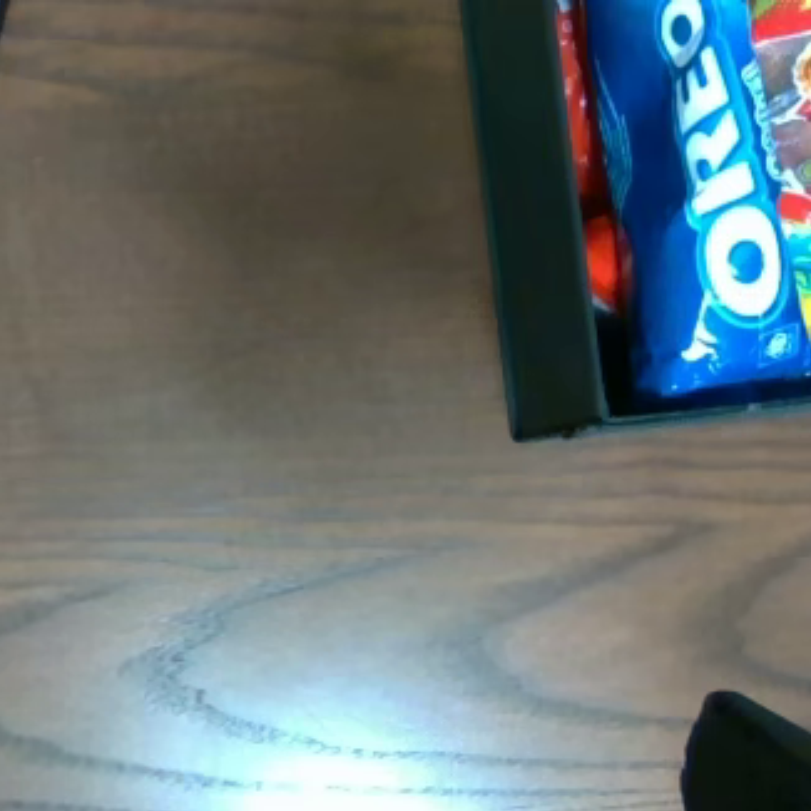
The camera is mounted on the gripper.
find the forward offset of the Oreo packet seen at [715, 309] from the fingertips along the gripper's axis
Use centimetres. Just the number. 14.1
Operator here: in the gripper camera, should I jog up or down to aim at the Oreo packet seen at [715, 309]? up
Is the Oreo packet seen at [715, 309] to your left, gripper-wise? No
